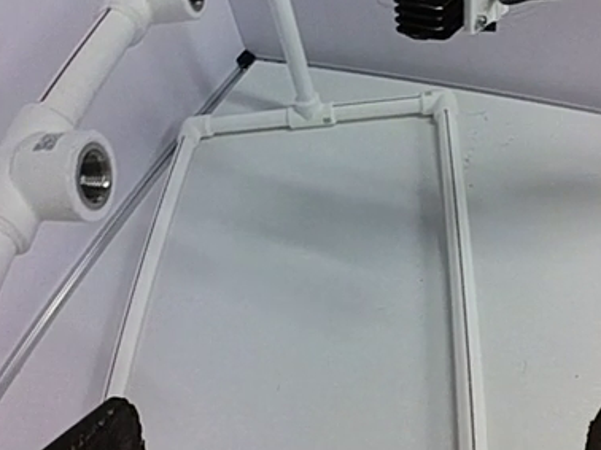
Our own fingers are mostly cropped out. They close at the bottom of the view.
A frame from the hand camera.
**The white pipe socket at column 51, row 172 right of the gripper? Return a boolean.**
false

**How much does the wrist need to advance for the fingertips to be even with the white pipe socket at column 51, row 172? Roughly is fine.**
10 centimeters

